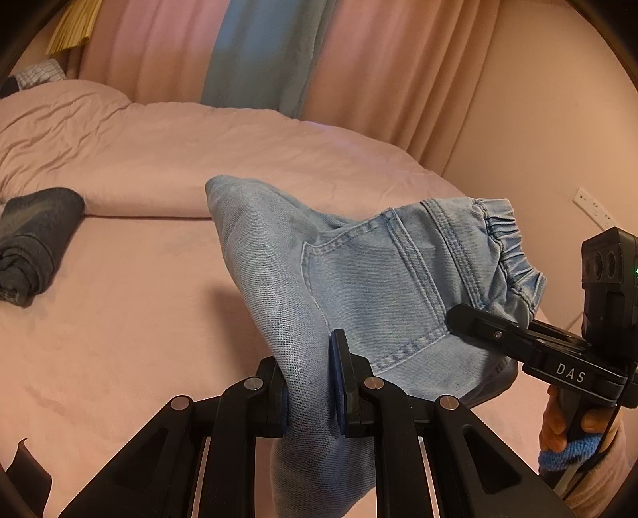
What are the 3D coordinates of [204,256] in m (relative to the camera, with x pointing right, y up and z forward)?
(-0.148, 0.017, 0.298)

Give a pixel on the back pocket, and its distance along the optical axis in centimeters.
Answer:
(375, 287), 16.7 centimeters

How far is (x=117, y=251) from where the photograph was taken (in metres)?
0.25

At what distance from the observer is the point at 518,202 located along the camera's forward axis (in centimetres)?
74.3

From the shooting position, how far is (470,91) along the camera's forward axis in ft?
2.61

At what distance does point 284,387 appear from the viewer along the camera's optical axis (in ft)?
0.28

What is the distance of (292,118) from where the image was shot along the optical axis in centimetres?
86.2

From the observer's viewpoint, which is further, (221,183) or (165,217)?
(165,217)

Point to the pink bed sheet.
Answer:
(120, 339)

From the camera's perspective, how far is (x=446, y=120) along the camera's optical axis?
36.68 inches

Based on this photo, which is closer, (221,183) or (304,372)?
(304,372)

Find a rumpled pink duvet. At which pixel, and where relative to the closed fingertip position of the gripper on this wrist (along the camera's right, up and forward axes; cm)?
[160, 152], offset (-30.0, 25.8, 22.8)

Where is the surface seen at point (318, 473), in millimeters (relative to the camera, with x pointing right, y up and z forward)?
(0, -84, 76)

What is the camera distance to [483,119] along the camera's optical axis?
0.81m

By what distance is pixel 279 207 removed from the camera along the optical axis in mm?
153

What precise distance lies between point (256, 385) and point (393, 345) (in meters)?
0.11

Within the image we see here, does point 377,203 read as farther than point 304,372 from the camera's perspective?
Yes

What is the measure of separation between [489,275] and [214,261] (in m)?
0.30

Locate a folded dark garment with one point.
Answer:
(32,243)

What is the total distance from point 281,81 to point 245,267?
1001 millimetres

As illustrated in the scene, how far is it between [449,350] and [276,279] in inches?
5.36
